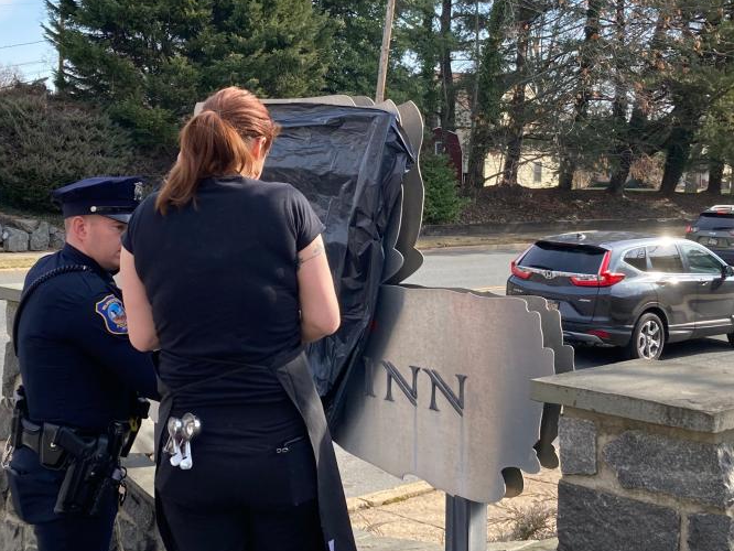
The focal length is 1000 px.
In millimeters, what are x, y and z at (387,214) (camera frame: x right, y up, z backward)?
(64, 195, -3210)

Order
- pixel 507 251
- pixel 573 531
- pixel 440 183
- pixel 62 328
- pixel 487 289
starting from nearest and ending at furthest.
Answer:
pixel 573 531, pixel 62 328, pixel 487 289, pixel 507 251, pixel 440 183

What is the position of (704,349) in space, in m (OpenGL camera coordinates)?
(4.29, -0.95, -13.04)

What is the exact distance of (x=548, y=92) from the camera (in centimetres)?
3383

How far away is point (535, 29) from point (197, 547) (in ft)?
107

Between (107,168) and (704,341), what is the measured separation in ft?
52.5

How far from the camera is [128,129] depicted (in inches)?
1027

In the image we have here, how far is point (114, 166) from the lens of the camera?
25.0 m

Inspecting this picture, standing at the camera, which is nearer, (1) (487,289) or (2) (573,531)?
(2) (573,531)

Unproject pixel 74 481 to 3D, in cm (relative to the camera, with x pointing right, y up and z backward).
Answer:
(-87, -61, -294)

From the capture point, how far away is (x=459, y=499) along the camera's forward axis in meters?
3.16

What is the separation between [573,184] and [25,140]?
82.8 feet

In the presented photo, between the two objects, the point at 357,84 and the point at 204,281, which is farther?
the point at 357,84

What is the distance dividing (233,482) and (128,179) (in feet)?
3.96

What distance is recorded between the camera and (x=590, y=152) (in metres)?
34.5

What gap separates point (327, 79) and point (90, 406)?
2984 centimetres

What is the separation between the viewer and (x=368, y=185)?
3.18 m

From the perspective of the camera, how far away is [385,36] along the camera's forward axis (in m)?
23.8

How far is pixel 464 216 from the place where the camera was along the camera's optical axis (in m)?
33.1

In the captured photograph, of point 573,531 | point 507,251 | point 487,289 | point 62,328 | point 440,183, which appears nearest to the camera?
point 573,531

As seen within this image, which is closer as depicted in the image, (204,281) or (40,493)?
(204,281)

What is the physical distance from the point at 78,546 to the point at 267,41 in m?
24.9

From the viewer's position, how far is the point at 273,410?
2518mm
